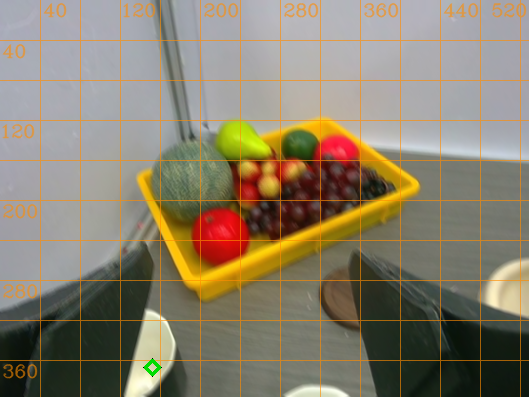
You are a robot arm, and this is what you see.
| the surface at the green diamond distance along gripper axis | 0.019 m |
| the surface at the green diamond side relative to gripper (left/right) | left |
